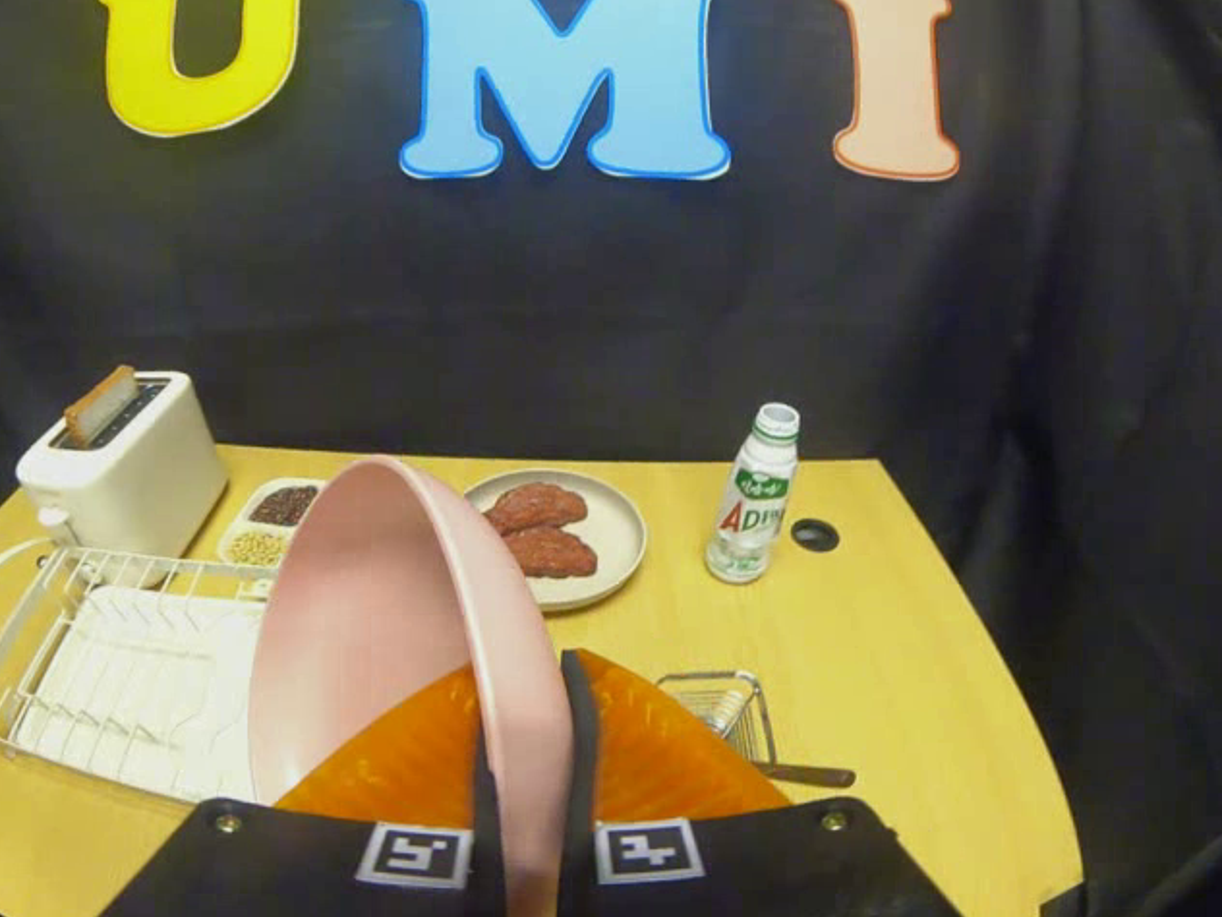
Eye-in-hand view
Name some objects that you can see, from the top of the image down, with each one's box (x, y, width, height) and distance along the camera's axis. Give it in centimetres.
white toaster: [15, 370, 213, 187], 51.2 cm
white plastic bottle: [706, 402, 93, 182], 53.3 cm
white plate: [466, 468, 182, 145], 64.4 cm
divided food tray: [215, 476, 110, 95], 60.5 cm
brown meat: [485, 482, 103, 54], 67.0 cm
brown meat: [505, 526, 92, 52], 60.6 cm

